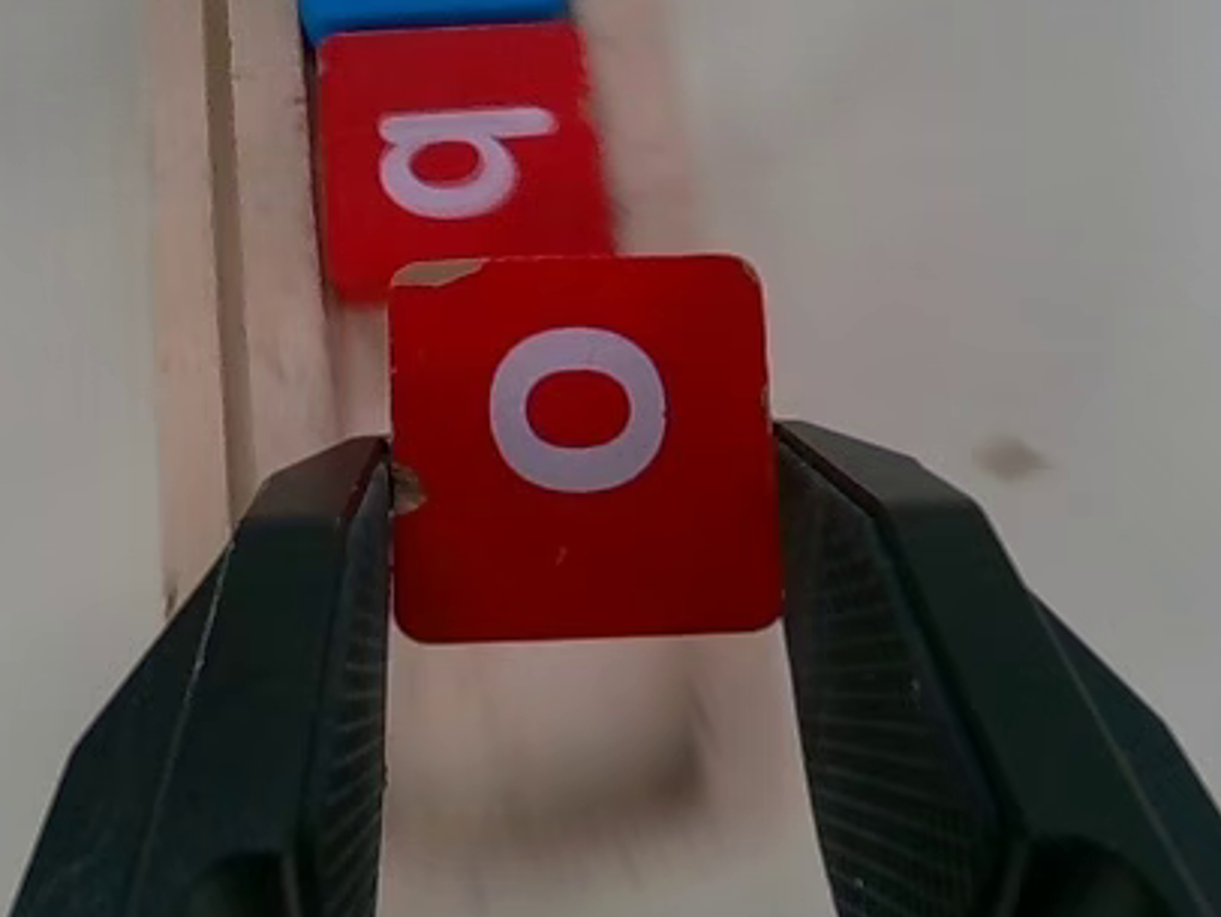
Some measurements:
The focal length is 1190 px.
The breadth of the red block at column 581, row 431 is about 0.030 meters.
